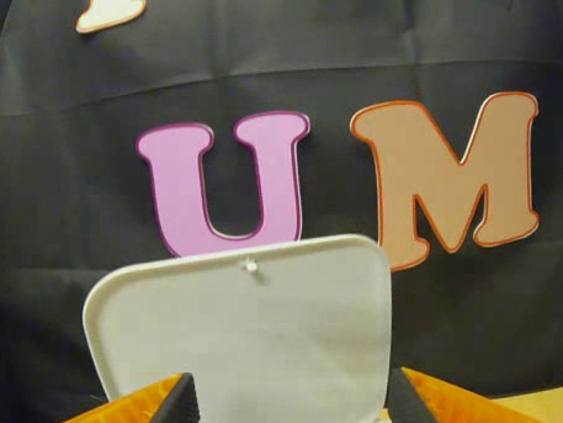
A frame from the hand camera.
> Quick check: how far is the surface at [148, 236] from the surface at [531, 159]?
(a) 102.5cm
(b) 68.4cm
(b) 68.4cm
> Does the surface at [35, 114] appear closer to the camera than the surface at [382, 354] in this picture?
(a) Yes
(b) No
(b) No
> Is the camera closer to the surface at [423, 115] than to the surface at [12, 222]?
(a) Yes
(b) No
(a) Yes
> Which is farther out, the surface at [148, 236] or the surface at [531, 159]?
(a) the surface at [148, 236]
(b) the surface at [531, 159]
(a) the surface at [148, 236]
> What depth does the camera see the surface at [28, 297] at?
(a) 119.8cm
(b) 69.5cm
(b) 69.5cm
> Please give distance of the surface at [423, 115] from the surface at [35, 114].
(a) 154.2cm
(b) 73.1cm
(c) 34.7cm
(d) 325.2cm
(b) 73.1cm
